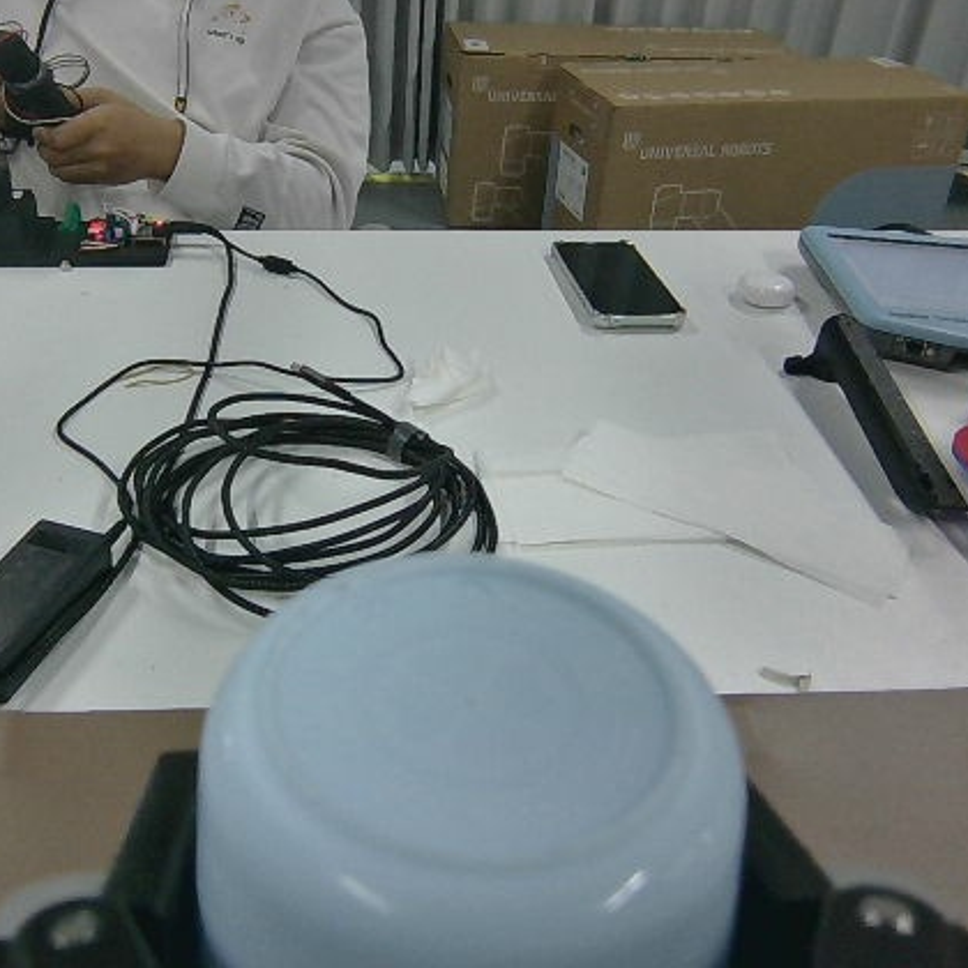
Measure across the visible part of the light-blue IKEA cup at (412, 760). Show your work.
Physical size: about 5.7 cm
Edges: (199, 760), (740, 760)
Size in pixels = 740 - 199 = 541 px
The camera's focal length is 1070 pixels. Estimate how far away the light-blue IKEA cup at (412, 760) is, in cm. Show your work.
Depth = focal length * physical size / size in pixels = 1070 * 5.7 / 541 = 11.3 cm
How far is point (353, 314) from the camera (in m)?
0.901
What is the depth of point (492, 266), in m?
0.989
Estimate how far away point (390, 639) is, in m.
0.122
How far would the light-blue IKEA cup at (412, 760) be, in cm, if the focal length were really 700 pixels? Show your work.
Depth = focal length * physical size / size in pixels = 700 * 5.7 / 541 = 7.4 cm
